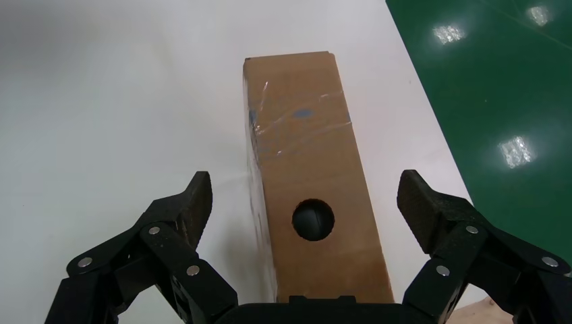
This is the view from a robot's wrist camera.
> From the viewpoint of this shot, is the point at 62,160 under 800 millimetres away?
Yep
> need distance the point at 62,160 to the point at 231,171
205 millimetres
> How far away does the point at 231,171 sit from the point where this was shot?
363 millimetres
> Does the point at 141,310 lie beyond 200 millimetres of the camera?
Yep
